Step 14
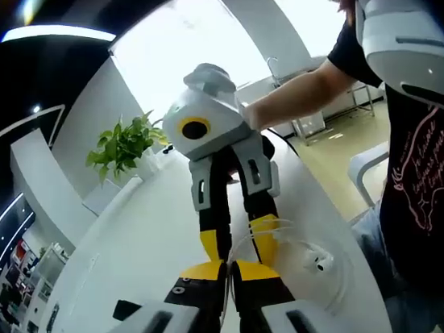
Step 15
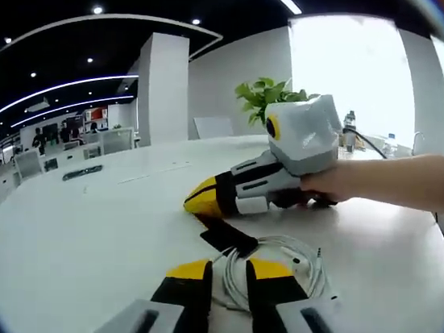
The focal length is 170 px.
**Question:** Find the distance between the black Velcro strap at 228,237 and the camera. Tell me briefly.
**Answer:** 5.9in, roughly.

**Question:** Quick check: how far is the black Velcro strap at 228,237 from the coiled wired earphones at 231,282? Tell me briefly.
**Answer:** ~2.1in

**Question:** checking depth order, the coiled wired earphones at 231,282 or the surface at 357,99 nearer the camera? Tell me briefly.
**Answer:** The coiled wired earphones at 231,282 is closer to the camera.

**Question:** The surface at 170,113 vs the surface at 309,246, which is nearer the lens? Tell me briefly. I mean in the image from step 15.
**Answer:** I'd say the surface at 309,246.

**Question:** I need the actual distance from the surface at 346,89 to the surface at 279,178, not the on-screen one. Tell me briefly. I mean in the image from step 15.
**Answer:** Roughly 87.7in in a straight line.

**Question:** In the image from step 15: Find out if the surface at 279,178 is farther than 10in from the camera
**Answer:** No.

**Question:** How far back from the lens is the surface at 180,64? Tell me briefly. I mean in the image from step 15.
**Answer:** It's about 98.5in away.

